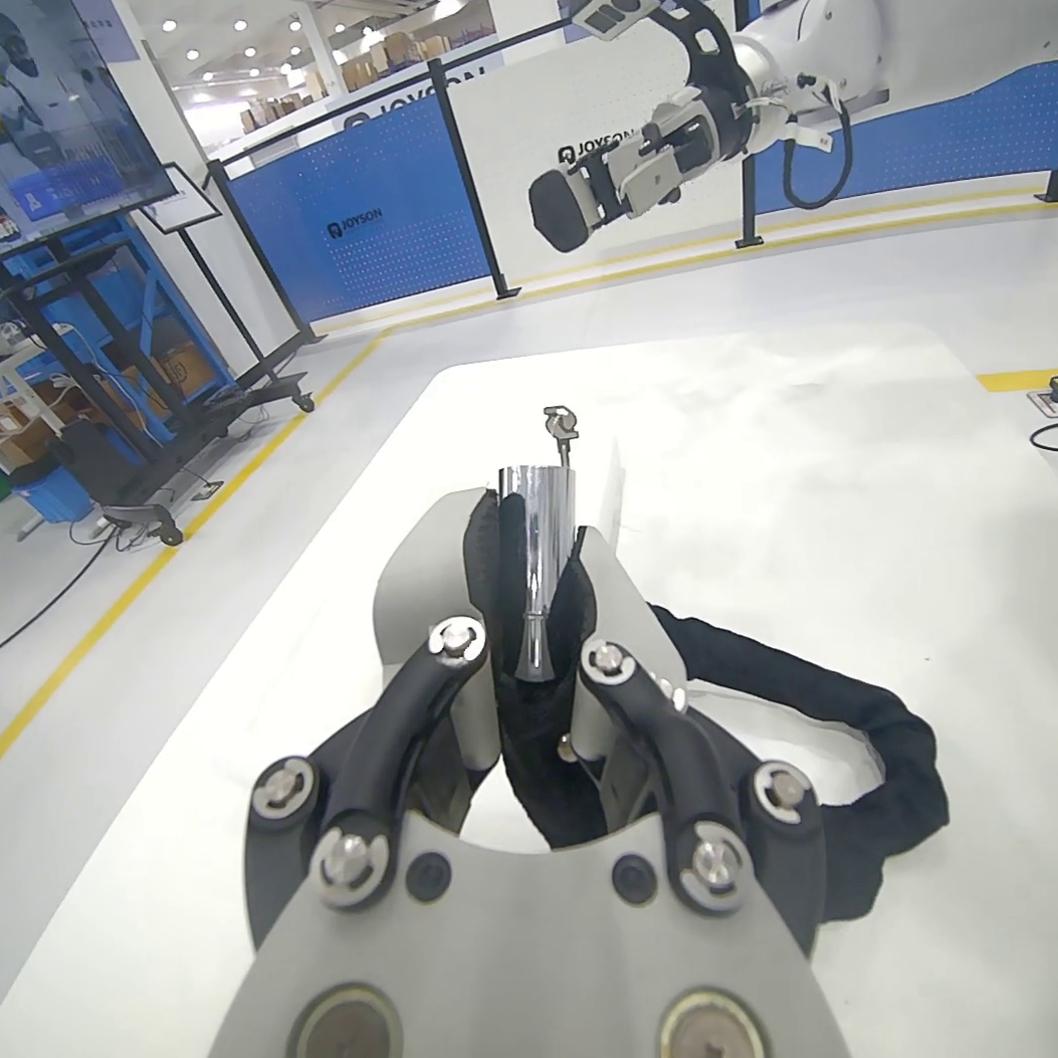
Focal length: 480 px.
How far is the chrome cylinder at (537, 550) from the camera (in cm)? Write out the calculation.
Actual size ~ 5.5 cm
Edges: (537, 466), (537, 681)
Apparent size = 681 - 466 = 215 px
Depth = focal length * actual size / apparent size = 480 * 5.5 / 215 = 12.3 cm
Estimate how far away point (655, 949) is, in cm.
5.6
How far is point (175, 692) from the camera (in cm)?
123.8
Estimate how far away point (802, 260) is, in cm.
222.1
